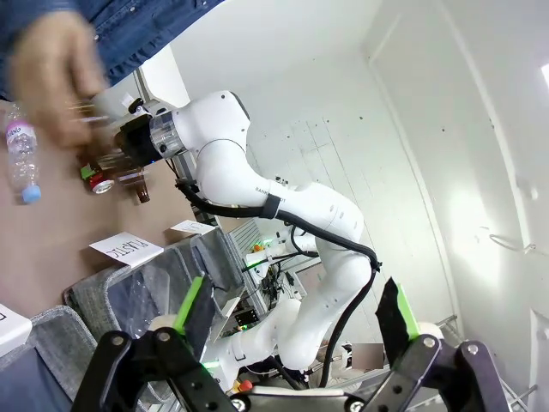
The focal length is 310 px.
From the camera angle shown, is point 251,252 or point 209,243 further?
point 251,252

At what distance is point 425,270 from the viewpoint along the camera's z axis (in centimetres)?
346.4

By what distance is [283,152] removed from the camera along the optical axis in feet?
11.658

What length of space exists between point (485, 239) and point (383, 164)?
1473 mm

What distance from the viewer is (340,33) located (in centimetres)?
279.5

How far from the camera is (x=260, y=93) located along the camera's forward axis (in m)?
3.498

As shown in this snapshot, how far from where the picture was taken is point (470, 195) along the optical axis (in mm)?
2393

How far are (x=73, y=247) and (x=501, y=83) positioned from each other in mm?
2214

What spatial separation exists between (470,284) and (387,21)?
113.13 inches

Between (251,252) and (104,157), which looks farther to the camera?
(251,252)

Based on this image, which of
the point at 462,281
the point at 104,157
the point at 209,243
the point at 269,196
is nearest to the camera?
the point at 269,196

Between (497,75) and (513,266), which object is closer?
(497,75)

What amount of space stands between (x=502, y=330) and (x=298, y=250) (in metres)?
2.351

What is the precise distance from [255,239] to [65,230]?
7.355 feet

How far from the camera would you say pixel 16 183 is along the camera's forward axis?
1.215 ft

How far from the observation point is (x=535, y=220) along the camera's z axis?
158.1cm

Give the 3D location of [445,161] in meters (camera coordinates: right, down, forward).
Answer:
(1.626, -0.464, 2.630)

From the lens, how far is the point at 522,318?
198.0cm

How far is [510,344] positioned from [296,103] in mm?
3536

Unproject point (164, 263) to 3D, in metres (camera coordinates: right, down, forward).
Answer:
(-0.243, 0.115, 0.651)

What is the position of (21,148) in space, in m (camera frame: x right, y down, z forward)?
(-0.389, -0.097, 0.361)

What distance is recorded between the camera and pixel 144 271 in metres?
0.642

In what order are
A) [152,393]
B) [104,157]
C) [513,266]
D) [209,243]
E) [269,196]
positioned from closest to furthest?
[152,393] → [269,196] → [104,157] → [209,243] → [513,266]
